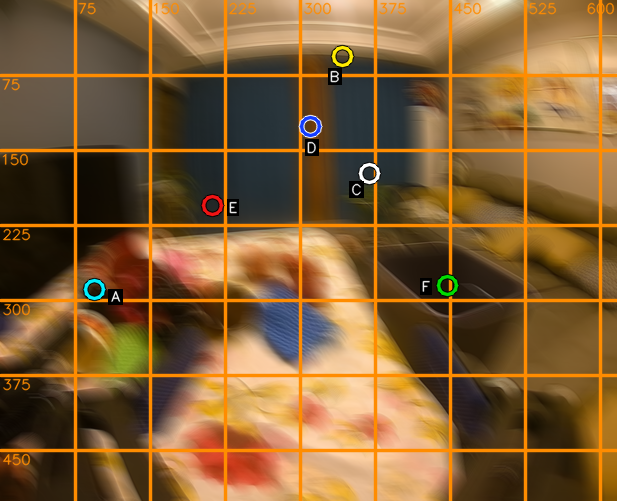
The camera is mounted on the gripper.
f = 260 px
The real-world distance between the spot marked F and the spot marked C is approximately 3.10 m.
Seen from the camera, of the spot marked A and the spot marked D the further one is the spot marked D.
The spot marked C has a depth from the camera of 3.33 m.
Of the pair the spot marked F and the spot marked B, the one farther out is the spot marked B.
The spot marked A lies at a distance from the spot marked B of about 3.66 m.
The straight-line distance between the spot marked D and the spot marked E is 1.67 m.
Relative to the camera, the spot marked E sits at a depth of 3.33 m.
